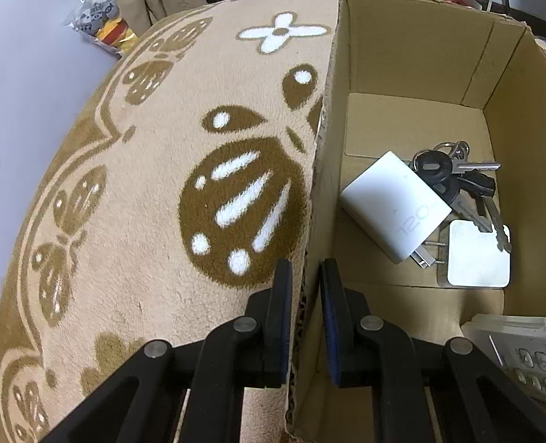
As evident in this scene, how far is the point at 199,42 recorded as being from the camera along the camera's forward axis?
341 mm

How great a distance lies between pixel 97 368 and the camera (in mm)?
211

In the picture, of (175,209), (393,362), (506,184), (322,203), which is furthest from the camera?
(175,209)

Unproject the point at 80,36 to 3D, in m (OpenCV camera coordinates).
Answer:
(-0.766, -0.666, 0.756)

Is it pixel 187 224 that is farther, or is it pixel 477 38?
pixel 187 224

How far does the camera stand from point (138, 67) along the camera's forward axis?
1.214ft

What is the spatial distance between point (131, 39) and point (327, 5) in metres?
0.900

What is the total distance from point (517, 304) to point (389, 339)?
0.502ft

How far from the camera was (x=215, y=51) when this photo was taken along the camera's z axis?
31.7cm

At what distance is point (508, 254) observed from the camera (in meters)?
0.150

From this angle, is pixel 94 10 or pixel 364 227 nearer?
pixel 364 227

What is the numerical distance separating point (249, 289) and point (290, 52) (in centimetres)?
24.8

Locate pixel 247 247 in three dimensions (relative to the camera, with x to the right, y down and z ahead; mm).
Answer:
(-19, 19, 215)

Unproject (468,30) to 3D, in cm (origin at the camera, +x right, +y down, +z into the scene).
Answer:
(13.6, -13.3, 13.7)

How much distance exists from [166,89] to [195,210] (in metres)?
0.181

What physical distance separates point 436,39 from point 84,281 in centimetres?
37.6

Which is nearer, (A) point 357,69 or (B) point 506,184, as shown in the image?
(B) point 506,184

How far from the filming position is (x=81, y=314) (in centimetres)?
23.5

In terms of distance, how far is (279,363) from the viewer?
0.234 feet

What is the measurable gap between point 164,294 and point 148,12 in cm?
105.8

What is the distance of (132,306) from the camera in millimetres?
224

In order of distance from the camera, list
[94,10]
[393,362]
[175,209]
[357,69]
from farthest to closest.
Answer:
[94,10] > [175,209] > [357,69] > [393,362]

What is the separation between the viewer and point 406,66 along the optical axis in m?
0.192
